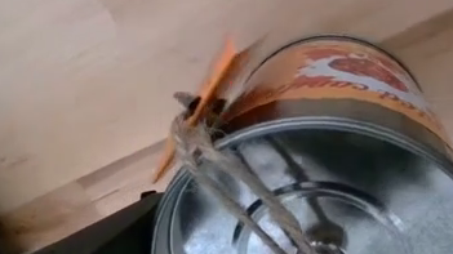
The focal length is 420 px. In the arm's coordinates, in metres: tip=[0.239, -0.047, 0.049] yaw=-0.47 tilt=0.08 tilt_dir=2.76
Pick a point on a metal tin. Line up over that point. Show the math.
Metal tin: at (320, 243)
Going straight down, the gripper lands at: (323, 214)
Offset right in the image ≈ 0.000 m
Offset up in the image ≈ 0.007 m, ignoring height (the point only appears below the landing spot because of the viewpoint)
Image right, in the arm's axes = (cos(yaw), sin(yaw)) = (cos(-0.47), sin(-0.47)) = (0.892, -0.453)
Image up, in the arm's axes = (-sin(yaw), cos(yaw)) = (0.453, 0.892)
Move = offset right × image right + offset up × image up = 0.000 × (0.892, -0.453) + 0.007 × (0.453, 0.892) = (0.003, 0.006) m
Target = tip + move = (0.239, -0.047) + (0.003, 0.006) = (0.242, -0.041) m
Distance to move = √(0.003² + 0.006²) = 0.007 m
Lined up already (within 0.02 m)? 0.007 < 0.02, so yes
